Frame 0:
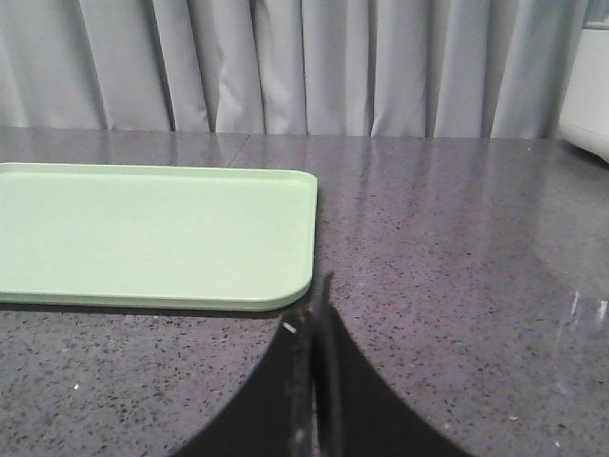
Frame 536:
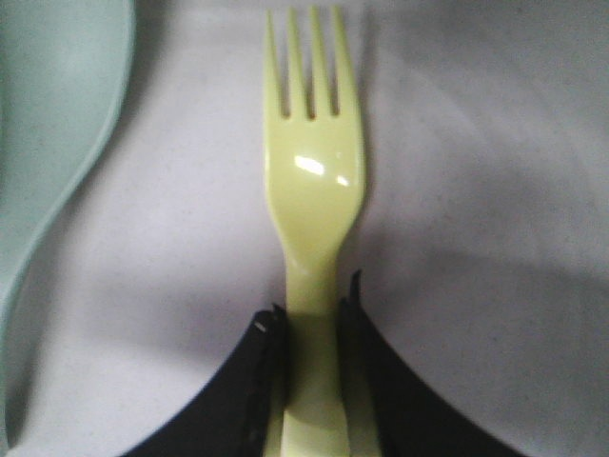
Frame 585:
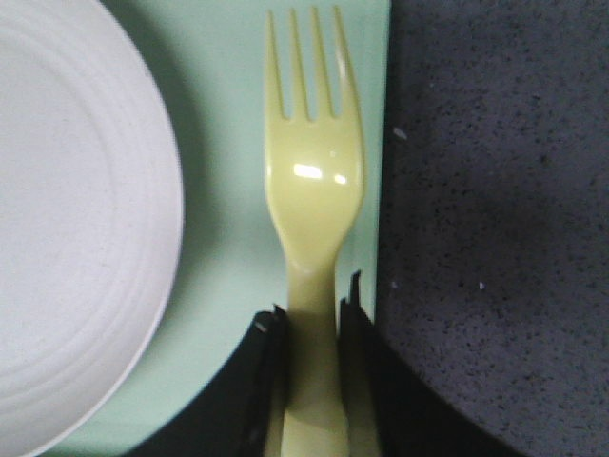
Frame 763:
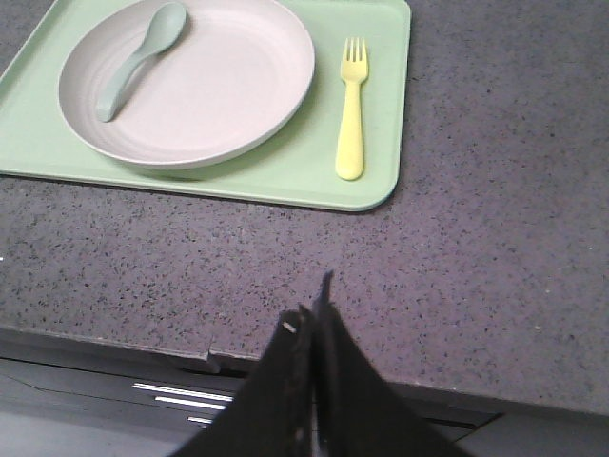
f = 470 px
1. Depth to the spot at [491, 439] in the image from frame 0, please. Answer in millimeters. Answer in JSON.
{"answer_mm": 206}
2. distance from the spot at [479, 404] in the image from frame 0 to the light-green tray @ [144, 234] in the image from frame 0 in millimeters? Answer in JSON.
{"answer_mm": 279}
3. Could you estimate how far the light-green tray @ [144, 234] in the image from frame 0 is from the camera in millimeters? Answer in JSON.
{"answer_mm": 387}
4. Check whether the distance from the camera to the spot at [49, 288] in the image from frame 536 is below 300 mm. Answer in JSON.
{"answer": true}
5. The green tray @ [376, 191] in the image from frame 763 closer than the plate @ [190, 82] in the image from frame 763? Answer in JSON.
{"answer": true}
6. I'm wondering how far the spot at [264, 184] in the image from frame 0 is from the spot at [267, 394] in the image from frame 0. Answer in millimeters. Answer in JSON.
{"answer_mm": 441}
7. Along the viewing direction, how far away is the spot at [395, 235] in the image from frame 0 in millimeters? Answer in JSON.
{"answer_mm": 399}
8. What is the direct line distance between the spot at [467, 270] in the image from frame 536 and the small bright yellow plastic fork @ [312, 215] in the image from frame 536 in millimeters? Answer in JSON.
{"answer_mm": 43}
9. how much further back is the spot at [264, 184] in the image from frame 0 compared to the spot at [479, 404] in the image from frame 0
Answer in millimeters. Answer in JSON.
{"answer_mm": 287}
